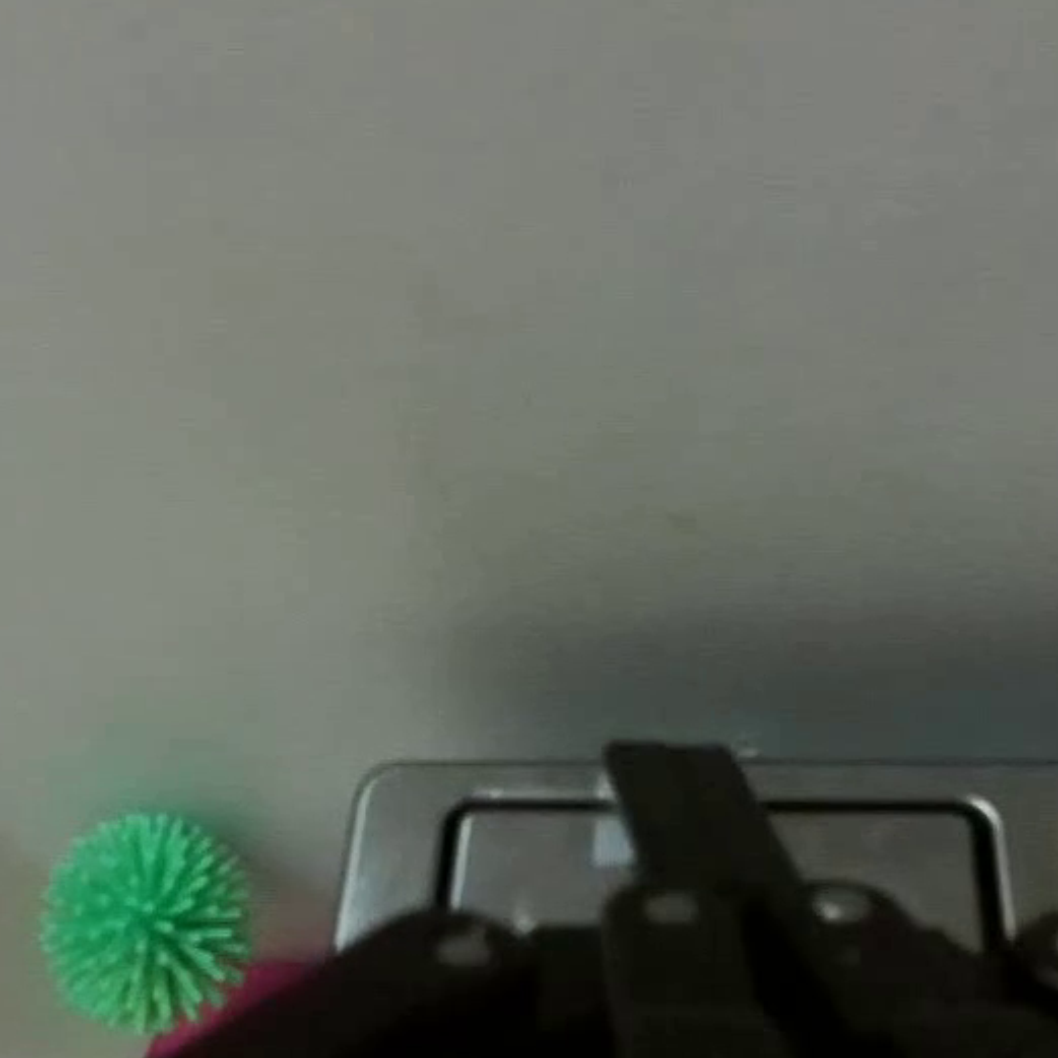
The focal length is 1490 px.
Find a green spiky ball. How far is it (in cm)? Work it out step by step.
Position in the image: (149, 945)
Opposite edges: (146, 815), (146, 1034)
Apparent size = 1034 - 815 = 219 px
Real size ≈ 3.9 cm
Depth = focal length · real size / apparent size = 1490 · 3.9 / 219 = 26.5 cm
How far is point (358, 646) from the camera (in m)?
0.221
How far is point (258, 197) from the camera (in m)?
0.156
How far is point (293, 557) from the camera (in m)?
0.206
